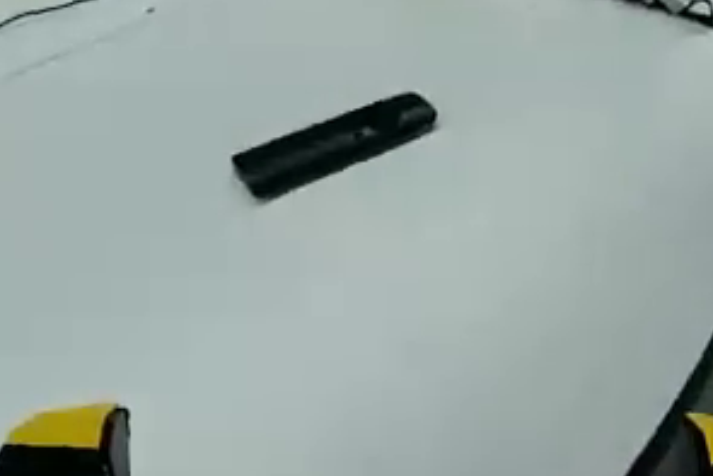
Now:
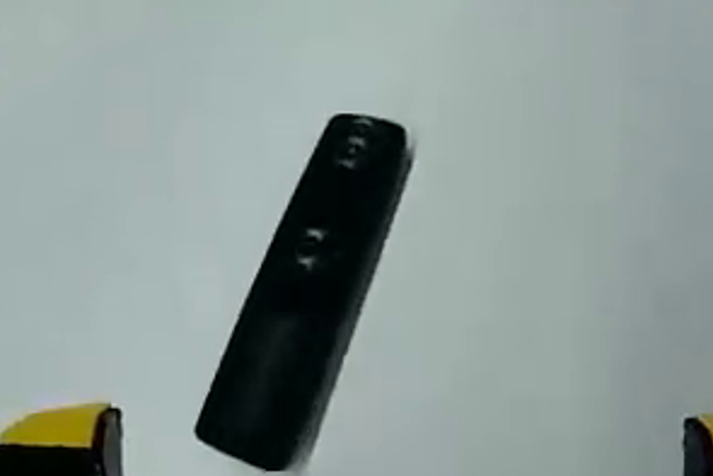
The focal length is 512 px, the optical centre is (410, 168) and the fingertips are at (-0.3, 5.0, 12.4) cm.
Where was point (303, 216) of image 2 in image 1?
[362, 117]
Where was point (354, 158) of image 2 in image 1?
[409, 114]
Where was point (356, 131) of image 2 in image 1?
[416, 102]
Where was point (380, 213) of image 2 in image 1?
[397, 139]
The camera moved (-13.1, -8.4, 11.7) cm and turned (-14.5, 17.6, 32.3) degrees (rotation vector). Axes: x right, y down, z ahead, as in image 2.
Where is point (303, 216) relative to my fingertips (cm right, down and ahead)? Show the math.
Match in image 1: (362, 117)
Lens distortion: small
With the camera's turn undone = (362, 117) rotated by (14.5, -17.6, -32.3) degrees = (131, 63)
Shift in x = 131 - 303 = -172 px
Pixels from centre = 131 - 410 = -279 px
Depth = (focal length * move right - pixels from centre * move ahead) / shift = (512 * (-13.1) - (-279) * 11.7) / (-172) = (-6707.2 - (-3264.3)) / (-172) = -3442.9 / (-172) = 20.0 cm
Right of the camera = (x - centre x) * depth / focal length = (303 - 410) * 20.0 / 512 = -4.2 cm
Down from the camera = (y - centre y) * depth / focal length = (216 - 168) * 20.0 / 512 = 1.9 cm
Offset = (right, down, depth) - fingertips = (-4.2, 1.9, 20.0) - (-0.3, 5.0, 12.4) = (-3.9, -3.1, 7.6) cm
Between the fingers? no
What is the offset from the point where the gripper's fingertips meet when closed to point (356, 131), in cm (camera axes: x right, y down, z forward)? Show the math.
Match in image 1: (416, 102)
Lens distortion: small
With the camera's turn undone = (416, 102) rotated by (14.5, -17.6, -32.3) degrees = (176, 16)
Shift in x = 176 - 356 = -180 px
Pixels from centre = 176 - 410 = -234 px
Depth = (focal length * move right - pixels from centre * move ahead) / shift = (512 * (-13.1) - (-234) * 11.7) / (-180) = (-6707.2 - (-2737.8)) / (-180) = -3969.4 / (-180) = 22.1 cm
Right of the camera = (x - centre x) * depth / focal length = (356 - 410) * 22.1 / 512 = -2.3 cm
Down from the camera = (y - centre y) * depth / focal length = (131 - 168) * 22.1 / 512 = -1.6 cm
Offset = (right, down, depth) - fingertips = (-2.3, -1.6, 22.1) - (-0.3, 5.0, 12.4) = (-2.0, -6.6, 9.7) cm
Between the fingers? no
